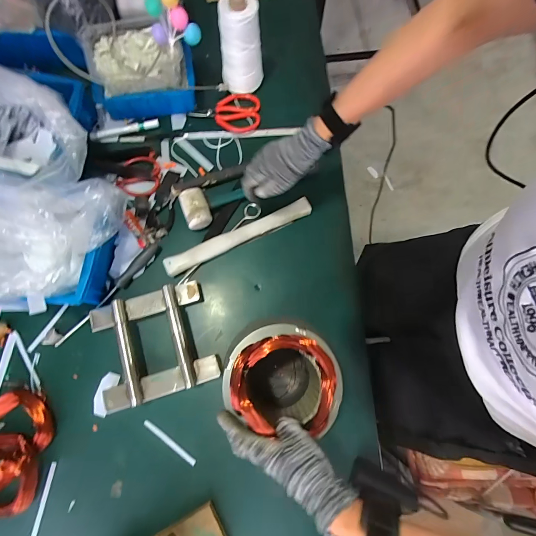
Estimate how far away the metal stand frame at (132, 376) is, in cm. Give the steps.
Edge pixels: (100, 396), (219, 363)
Real size ≈ 21.7 cm
Apparent size = √((219 - 100)² + (396 - 363)²) = 123 px
Focal length ≈ 300 px
Depth = focal length × real size / apparent size = 300 × 21.7 / 123 = 52.9 cm
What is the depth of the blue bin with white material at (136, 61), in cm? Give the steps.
Edge pixels: (87, 66), (192, 66)
Real size ≈ 21.3 cm
Apparent size = 192 - 87 = 105 px
Depth = focal length × real size / apparent size = 300 × 21.3 / 105 = 60.9 cm
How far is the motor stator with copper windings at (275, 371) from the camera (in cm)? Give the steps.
Edge pixels: (222, 380), (342, 380)
Real size ≈ 17.8 cm
Apparent size = 342 - 222 = 120 px
Depth = focal length × real size / apparent size = 300 × 17.8 / 120 = 44.5 cm
